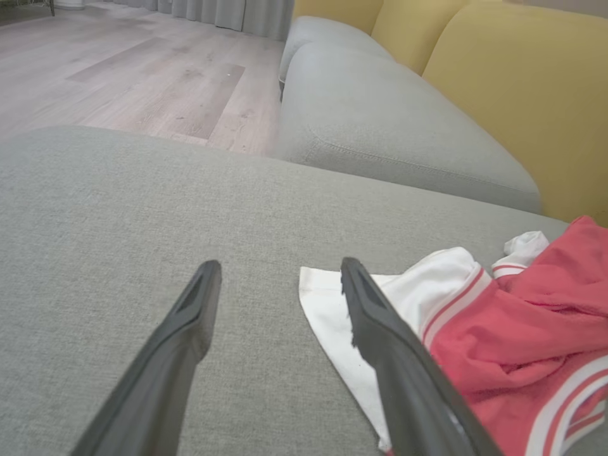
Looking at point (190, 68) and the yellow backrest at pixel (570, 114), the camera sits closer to the yellow backrest at pixel (570, 114).
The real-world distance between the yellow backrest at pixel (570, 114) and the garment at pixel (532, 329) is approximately 75.5 cm.
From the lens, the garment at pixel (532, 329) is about 21.3 cm away.
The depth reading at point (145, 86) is 145.6 cm.
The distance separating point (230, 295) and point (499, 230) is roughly 34.0 cm.
